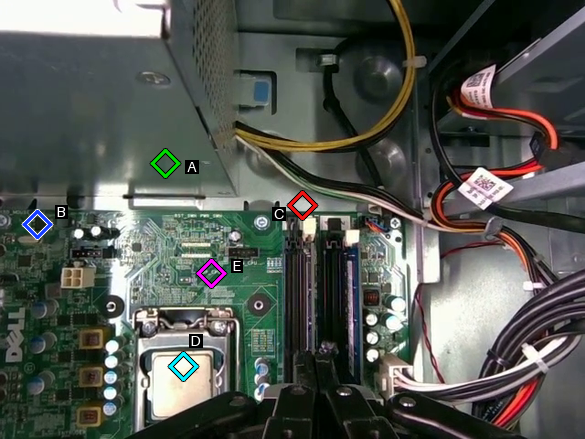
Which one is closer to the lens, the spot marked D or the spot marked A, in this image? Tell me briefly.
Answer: The spot marked A.
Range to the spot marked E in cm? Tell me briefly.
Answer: Maybe 19.0 cm.
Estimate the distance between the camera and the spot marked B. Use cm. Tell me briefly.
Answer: It's about 18.4 cm away.
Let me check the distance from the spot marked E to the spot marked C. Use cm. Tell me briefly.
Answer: It comes to 6.2 cm.
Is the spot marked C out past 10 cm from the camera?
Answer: Yes.
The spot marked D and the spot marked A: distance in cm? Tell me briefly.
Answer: They're about 10.6 cm apart.
